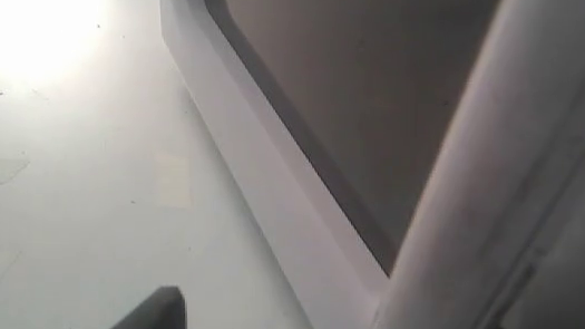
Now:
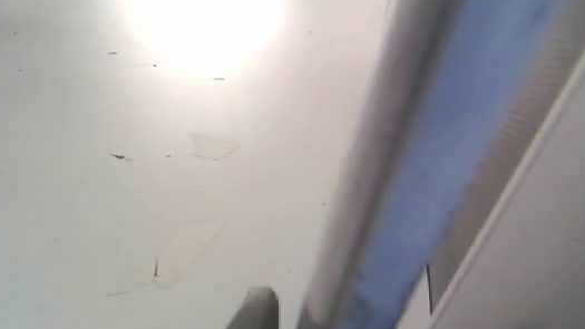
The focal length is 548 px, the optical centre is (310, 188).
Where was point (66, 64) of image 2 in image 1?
out of view
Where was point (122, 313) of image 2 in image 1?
out of view
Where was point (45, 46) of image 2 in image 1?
out of view
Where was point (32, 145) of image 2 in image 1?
out of view
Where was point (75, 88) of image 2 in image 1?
out of view
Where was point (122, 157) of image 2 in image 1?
out of view
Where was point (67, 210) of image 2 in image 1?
out of view
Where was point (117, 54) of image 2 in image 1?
out of view
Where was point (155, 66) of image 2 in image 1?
out of view
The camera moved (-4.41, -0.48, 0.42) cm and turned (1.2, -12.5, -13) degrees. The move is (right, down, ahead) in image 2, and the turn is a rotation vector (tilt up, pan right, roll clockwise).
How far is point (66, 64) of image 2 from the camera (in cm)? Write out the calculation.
Match in image 1: out of view, so can't triangulate
Depth ≈ 38.1 cm
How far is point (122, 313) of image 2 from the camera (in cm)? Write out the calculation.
Match in image 1: out of view, so can't triangulate
Depth ≈ 24.3 cm
